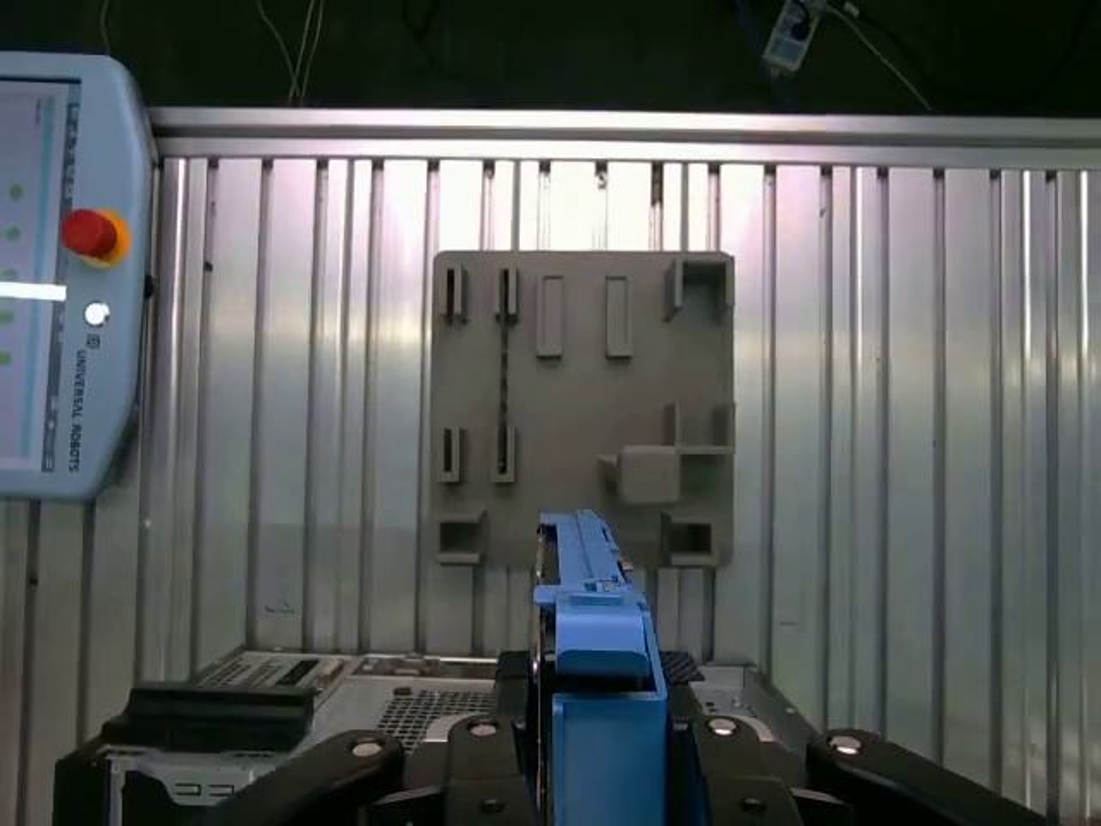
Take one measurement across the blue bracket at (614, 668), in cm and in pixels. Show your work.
Real span ≈ 2.1 cm
Endpoints: (555, 674), (660, 665)
Span in pixels = √((660 - 555)² + (674 - 665)²) = 105 px
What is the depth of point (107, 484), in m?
0.479
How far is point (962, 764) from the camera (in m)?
0.466
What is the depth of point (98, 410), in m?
0.445
